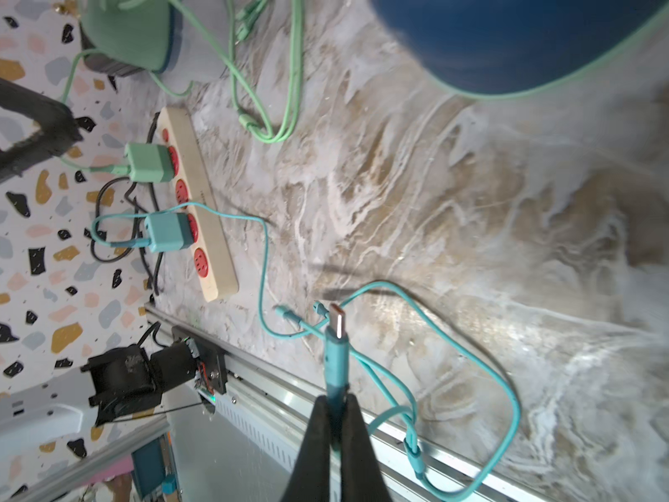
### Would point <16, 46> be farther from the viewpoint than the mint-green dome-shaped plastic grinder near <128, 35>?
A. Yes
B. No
A

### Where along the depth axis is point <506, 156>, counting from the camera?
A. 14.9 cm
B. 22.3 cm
A

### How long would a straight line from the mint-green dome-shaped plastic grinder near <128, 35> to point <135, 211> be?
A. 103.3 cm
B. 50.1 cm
B

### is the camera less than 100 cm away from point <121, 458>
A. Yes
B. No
A

